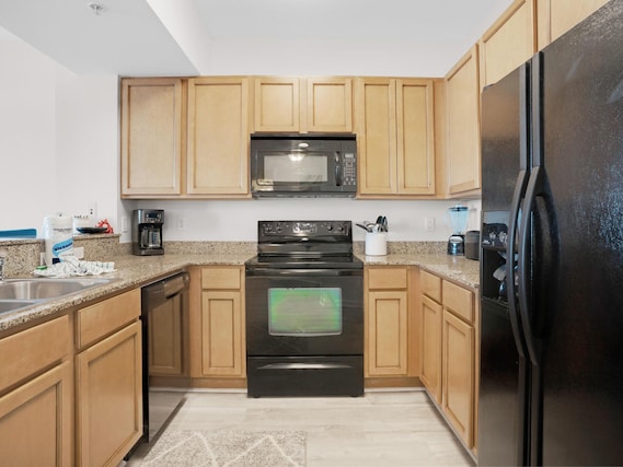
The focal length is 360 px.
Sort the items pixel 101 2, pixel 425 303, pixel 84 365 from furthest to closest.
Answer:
pixel 425 303 → pixel 101 2 → pixel 84 365

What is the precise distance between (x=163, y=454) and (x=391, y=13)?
3.07m

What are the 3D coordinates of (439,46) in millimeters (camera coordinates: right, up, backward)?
(1058, 1547, -2934)

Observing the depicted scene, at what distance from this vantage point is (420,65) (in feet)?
9.67

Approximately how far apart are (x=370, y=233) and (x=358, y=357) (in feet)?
2.98

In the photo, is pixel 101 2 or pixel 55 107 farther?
pixel 55 107

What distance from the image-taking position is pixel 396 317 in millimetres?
2398

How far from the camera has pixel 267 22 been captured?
2.68 metres

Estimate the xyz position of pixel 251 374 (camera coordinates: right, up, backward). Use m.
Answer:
(-0.39, -0.93, -2.33)

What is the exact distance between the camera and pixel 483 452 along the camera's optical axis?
130 cm

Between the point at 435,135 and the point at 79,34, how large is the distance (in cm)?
239

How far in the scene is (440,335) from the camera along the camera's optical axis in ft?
6.49

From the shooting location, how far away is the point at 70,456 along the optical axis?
1207mm

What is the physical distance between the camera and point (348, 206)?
2.94m

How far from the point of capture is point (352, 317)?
2343 millimetres

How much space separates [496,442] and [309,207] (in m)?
2.07

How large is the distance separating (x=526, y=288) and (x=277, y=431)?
1.59 metres

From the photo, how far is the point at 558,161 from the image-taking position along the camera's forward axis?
88 centimetres

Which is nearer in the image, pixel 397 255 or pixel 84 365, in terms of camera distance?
pixel 84 365

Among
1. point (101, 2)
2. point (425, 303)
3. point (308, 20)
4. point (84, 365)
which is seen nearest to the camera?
point (84, 365)

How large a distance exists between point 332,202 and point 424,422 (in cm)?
168

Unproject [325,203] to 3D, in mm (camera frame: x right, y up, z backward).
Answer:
(118, 245, -2943)

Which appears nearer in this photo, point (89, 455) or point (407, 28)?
point (89, 455)
